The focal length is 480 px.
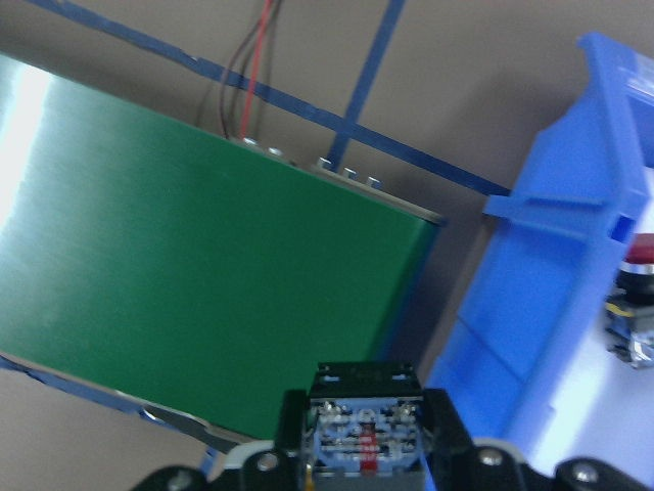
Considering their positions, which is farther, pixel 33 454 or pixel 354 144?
pixel 33 454

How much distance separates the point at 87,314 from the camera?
25.4 centimetres

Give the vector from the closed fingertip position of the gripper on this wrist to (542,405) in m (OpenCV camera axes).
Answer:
(0.079, 0.010, 0.041)

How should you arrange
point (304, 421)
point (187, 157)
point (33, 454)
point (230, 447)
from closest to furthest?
point (304, 421), point (187, 157), point (230, 447), point (33, 454)

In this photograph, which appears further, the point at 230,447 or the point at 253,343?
the point at 230,447

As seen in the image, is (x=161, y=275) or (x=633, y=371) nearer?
(x=161, y=275)

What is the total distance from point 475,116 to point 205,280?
0.206m

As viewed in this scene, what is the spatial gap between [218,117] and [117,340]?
6.01 inches

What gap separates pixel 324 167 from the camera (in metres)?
0.314

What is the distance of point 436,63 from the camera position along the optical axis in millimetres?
313

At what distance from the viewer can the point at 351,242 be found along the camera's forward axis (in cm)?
25.5

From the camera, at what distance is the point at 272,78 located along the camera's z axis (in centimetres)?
31.1

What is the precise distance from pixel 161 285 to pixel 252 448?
0.151 meters

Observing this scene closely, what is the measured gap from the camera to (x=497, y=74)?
1.037 ft

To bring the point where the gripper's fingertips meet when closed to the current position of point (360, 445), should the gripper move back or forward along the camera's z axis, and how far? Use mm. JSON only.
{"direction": "back", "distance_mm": 20}

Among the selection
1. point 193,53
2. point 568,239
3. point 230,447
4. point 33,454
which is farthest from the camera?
point 33,454

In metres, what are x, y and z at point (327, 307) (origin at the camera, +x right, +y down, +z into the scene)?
(-0.001, 0.034, 0.260)

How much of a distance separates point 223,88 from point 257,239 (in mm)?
119

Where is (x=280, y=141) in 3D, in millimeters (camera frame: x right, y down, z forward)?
(-32, -69, 317)

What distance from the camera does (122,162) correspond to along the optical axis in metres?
0.245

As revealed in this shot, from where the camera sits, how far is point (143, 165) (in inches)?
9.66

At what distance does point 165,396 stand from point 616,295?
0.923ft

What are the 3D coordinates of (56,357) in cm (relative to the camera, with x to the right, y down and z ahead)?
(-14.7, 6.0, 25.6)

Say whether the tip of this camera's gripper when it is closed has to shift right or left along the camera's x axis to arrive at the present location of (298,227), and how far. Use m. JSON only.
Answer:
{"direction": "left", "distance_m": 0.028}

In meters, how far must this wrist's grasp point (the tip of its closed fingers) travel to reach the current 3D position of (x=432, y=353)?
0.195

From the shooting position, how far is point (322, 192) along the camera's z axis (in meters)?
0.250

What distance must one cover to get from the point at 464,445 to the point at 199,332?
17.4 centimetres
